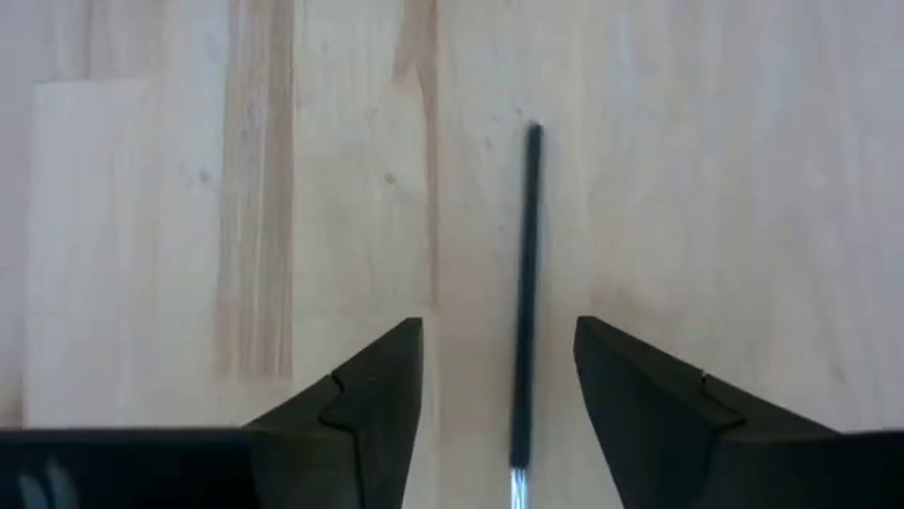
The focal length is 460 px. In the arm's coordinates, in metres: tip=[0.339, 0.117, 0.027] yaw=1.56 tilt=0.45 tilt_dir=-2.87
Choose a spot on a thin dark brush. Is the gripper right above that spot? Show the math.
Thin dark brush: pixel (528, 255)
Spot straight below the gripper: (502, 325)
Error right in the picture ≈ 0.009 m
Error up in the picture ≈ 0.021 m
Picture right, in the arm's axes = (cos(yaw), sin(yaw)) = (cos(1.56), sin(1.56)) = (0.011, 1.000)
Picture up, in the arm's axes = (-sin(yaw), cos(yaw)) = (-1.000, 0.011)
Move = error right × picture right + error up × picture up = 0.009 × (0.011, 1.000) + 0.021 × (-1.000, 0.011) = (-0.021, 0.009) m
Goal = tip + move = (0.339, 0.117) + (-0.021, 0.009) = (0.318, 0.126) m
Length of the move = √((-0.021)² + 0.009²) = 0.023 m
Lined up (within 0.02 m)? 0.023 ≥ 0.02, so no
